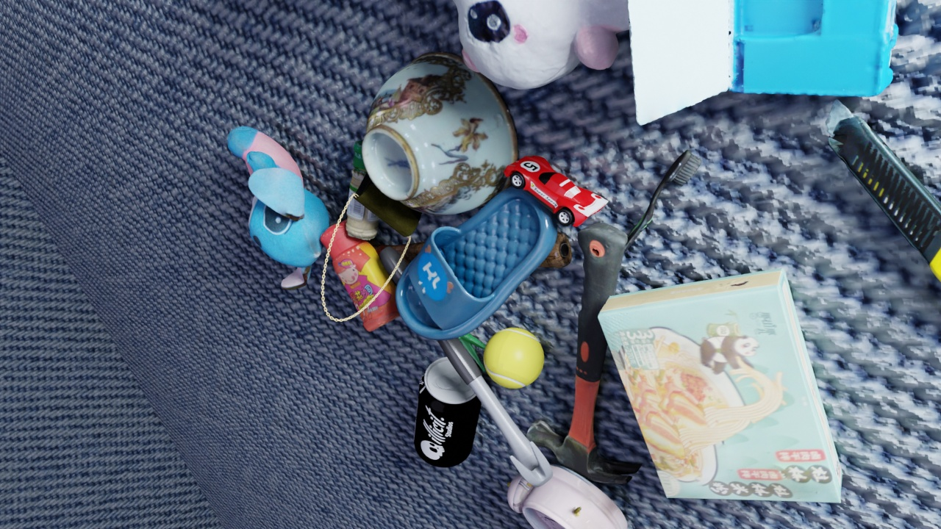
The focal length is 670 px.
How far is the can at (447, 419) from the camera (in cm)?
86.5
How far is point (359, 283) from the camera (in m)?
0.790
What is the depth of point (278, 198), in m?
0.824
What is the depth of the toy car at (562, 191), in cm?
59.3
